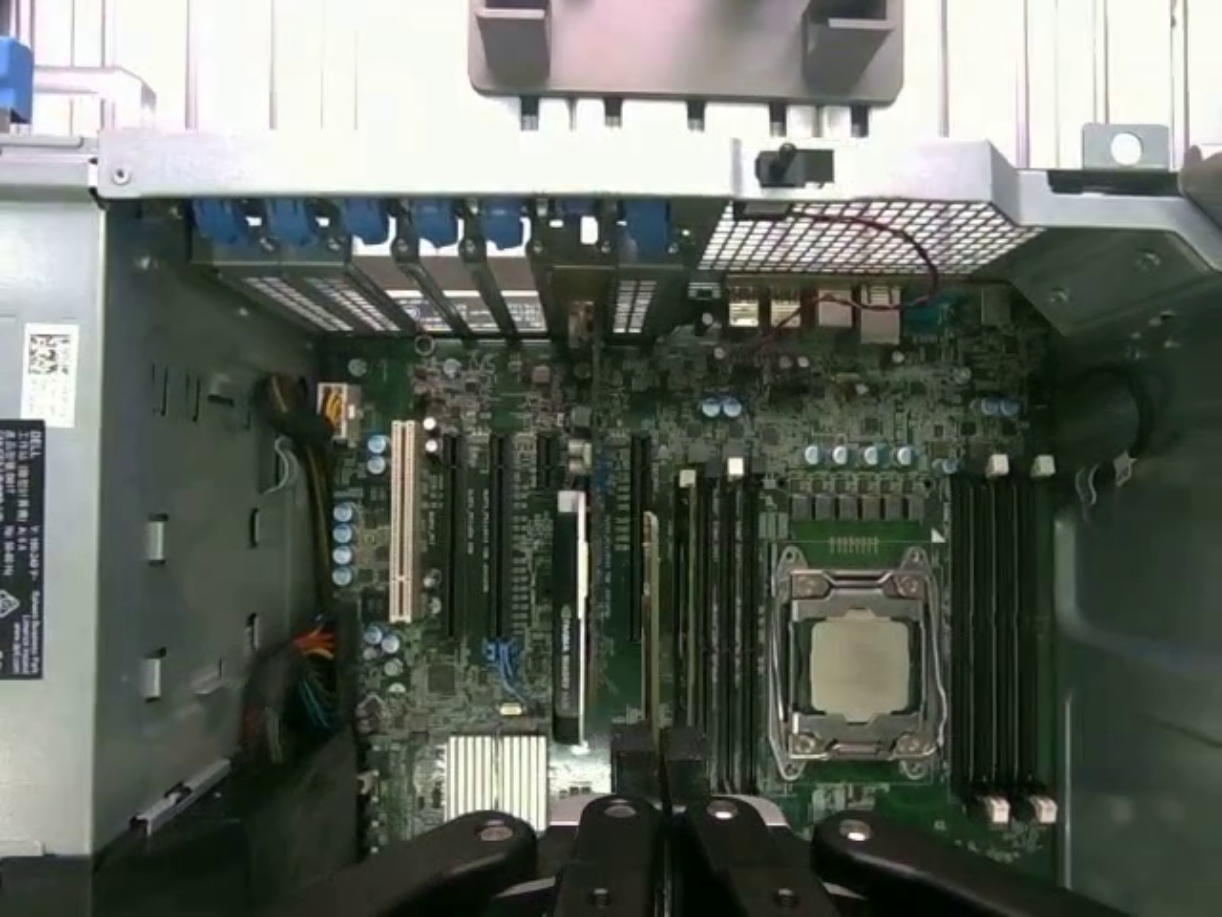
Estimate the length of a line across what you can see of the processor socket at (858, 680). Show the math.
Physical size: about 8.2 cm
Opposite edges: (858, 572), (858, 759)
Apparent size = 759 - 572 = 187 px
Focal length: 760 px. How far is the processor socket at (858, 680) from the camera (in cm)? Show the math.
Depth = focal length * physical size / apparent size = 760 * 8.2 / 187 = 33.3 cm
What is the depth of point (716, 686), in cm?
33.2
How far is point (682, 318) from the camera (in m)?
0.333
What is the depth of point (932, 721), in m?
0.331
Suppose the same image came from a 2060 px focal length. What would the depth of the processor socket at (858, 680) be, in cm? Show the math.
Depth = focal length * physical size / apparent size = 2060 * 8.2 / 187 = 90.3 cm
